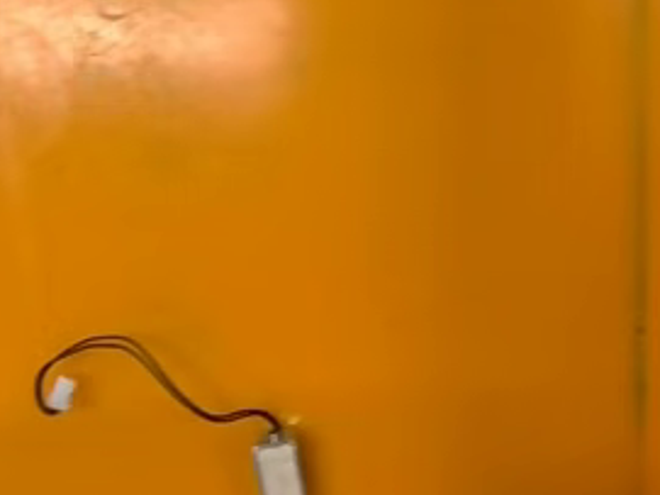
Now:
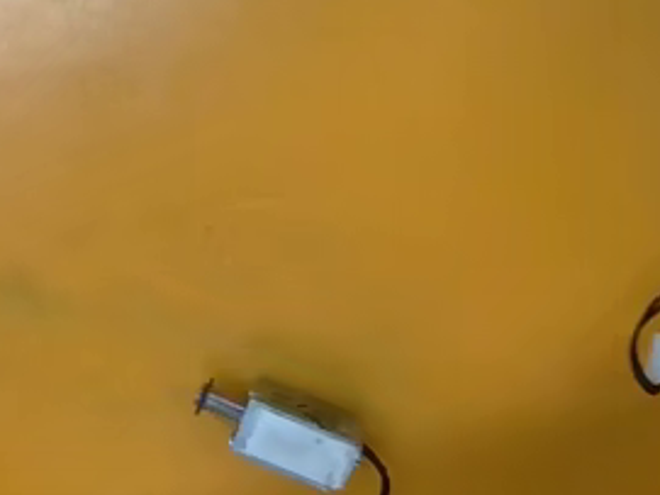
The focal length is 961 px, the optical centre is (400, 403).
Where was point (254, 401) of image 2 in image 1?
out of view
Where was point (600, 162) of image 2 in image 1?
[27, 252]
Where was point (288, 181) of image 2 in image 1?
out of view
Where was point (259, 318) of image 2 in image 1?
out of view
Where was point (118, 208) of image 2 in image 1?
out of view
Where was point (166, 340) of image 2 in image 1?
out of view
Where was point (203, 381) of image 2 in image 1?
out of view
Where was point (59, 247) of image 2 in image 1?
out of view
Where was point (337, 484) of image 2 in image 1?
out of view
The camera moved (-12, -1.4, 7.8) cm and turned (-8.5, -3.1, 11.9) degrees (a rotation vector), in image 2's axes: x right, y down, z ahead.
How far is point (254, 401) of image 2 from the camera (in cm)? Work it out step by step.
Match in image 1: out of view, so can't triangulate
Estimated depth ≈ 16.3 cm
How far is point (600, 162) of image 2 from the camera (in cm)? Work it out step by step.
Match in image 1: (27, 252)
Lens distortion: small
Corrected for the turn = (27, 252) rotated by (8.5, 3.1, -11.9) degrees = (38, 184)
Parallax in x = 38 - 600 = -562 px
Pixels from centre = 38 - 400 = -362 px
Depth = (focal length * move right - pixels from centre * move ahead) / parallax = (961 * (-12) - (-362) * 7.8) / (-562) = (-11532 - (-2823.6)) / (-562) = -8708.4 / (-562) = 15.5 cm
